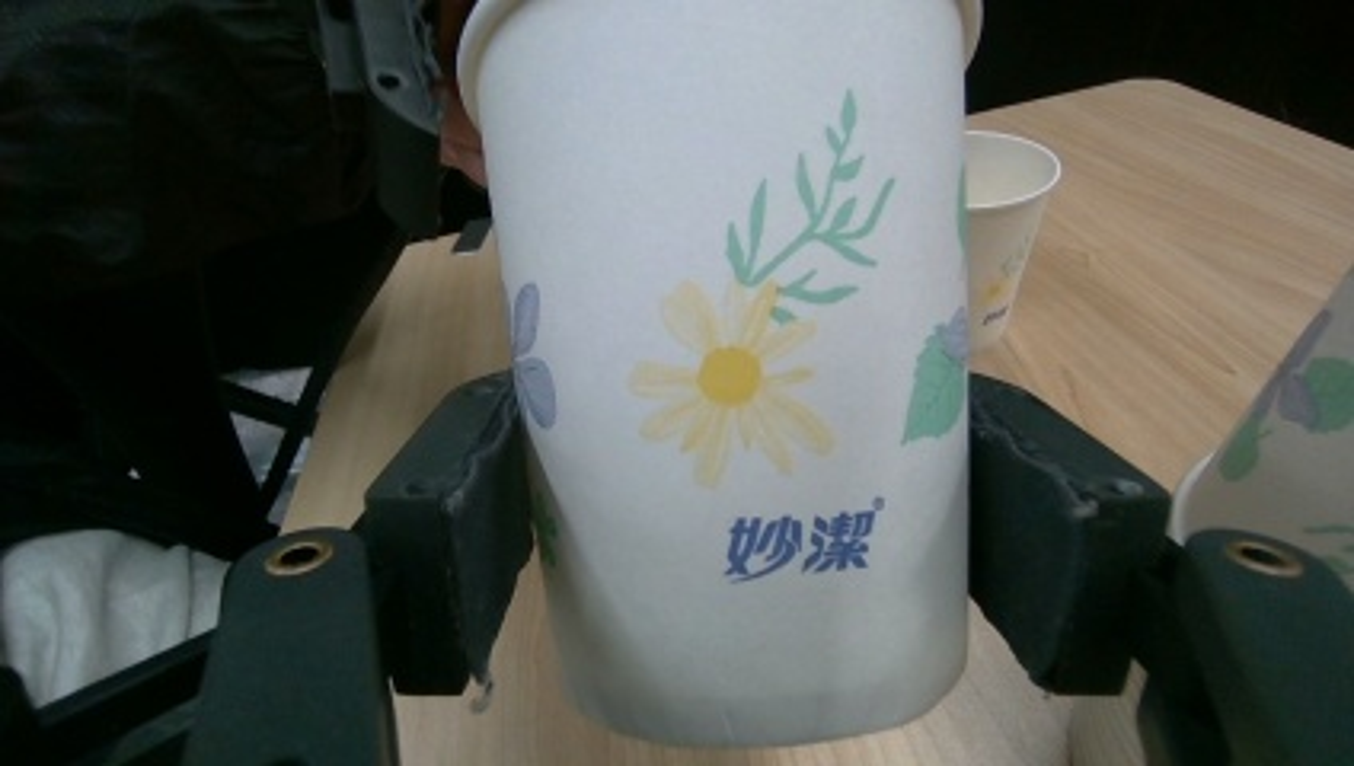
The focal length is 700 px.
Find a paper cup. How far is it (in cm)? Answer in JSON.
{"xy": [726, 135], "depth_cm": 6.6}
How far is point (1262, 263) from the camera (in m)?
0.330
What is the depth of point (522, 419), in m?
0.087
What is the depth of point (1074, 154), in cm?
44.2
